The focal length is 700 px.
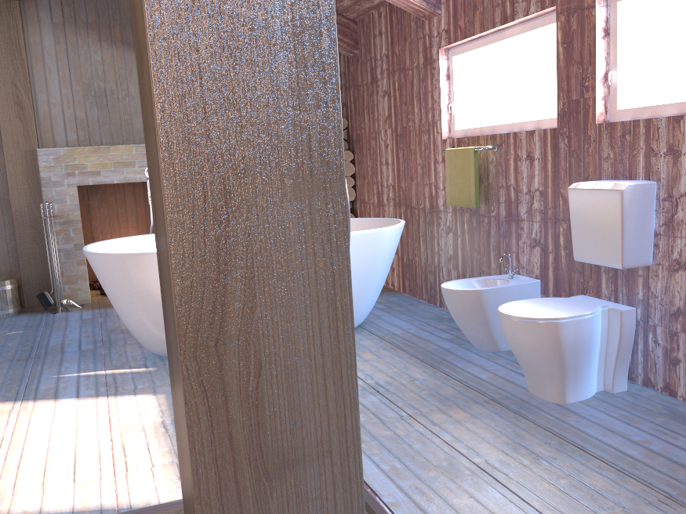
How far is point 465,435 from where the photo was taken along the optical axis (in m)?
2.64

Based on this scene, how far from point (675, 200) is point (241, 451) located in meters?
2.37

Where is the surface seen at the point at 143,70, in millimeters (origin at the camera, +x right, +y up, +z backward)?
(-288, 269, -1016)

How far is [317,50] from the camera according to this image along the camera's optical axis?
971 millimetres

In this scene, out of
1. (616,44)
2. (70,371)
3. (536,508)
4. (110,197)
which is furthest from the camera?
(110,197)

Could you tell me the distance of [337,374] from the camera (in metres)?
1.03

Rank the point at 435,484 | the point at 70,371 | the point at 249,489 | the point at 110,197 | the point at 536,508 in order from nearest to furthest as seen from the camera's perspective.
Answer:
the point at 249,489 < the point at 536,508 < the point at 435,484 < the point at 70,371 < the point at 110,197

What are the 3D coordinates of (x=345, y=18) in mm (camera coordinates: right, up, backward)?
(21, 1994, -5858)

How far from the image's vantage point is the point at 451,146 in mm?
4534

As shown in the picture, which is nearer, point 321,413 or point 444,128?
point 321,413

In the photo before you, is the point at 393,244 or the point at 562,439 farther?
the point at 393,244

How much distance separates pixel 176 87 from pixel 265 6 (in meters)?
0.16

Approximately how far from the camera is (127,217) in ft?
23.8

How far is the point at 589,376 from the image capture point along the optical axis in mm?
2927

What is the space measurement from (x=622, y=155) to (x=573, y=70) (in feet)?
1.73

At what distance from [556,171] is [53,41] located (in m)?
4.35

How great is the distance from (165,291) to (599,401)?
2.33 meters

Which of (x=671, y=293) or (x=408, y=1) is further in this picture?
(x=408, y=1)

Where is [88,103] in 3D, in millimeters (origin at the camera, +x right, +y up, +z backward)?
(-2136, 1295, -5937)

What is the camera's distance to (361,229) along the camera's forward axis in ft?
16.1

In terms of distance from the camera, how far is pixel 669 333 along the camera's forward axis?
287 cm

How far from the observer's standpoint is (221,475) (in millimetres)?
993

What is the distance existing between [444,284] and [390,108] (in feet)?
6.89
